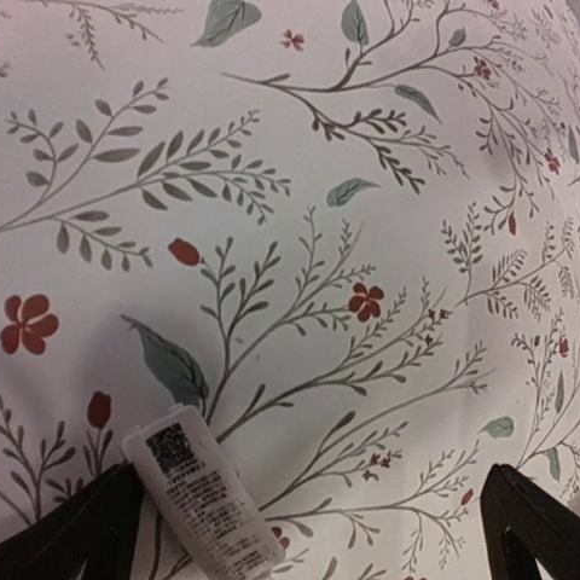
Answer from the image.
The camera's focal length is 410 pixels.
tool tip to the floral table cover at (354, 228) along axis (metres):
0.073
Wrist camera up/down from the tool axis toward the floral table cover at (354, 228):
up
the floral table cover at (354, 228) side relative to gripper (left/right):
right
